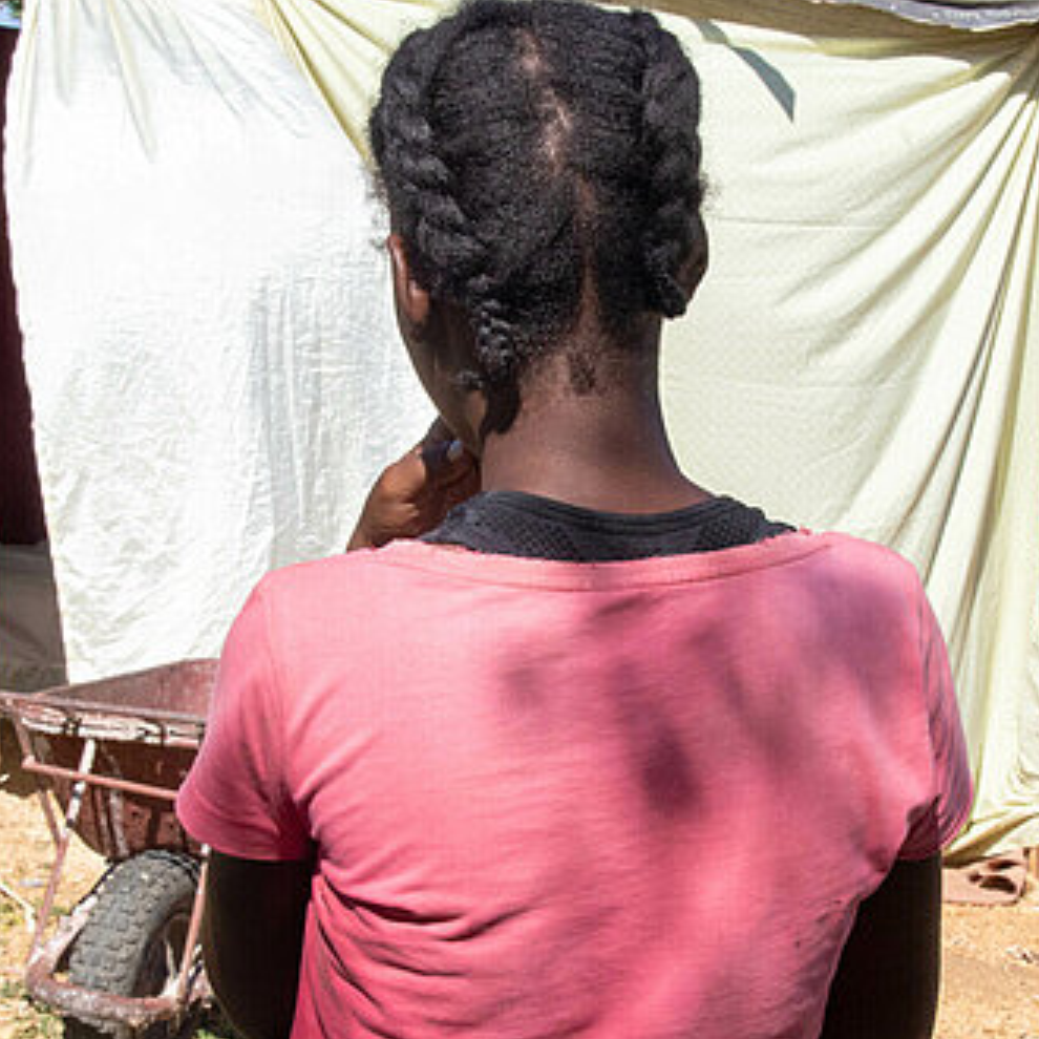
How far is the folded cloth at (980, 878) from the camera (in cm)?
726.2
